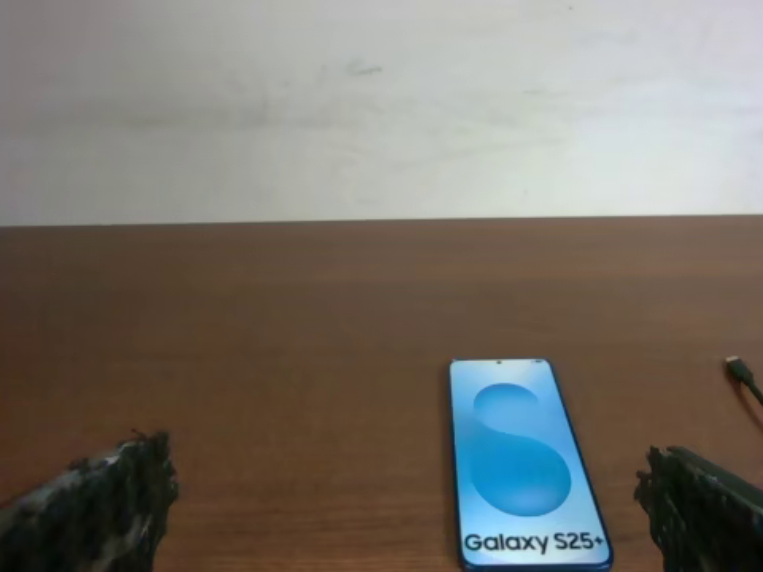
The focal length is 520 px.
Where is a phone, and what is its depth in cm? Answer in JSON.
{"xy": [531, 523], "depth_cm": 26.8}
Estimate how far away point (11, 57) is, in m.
0.54
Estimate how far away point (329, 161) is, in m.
0.59
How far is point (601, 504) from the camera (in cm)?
28.6
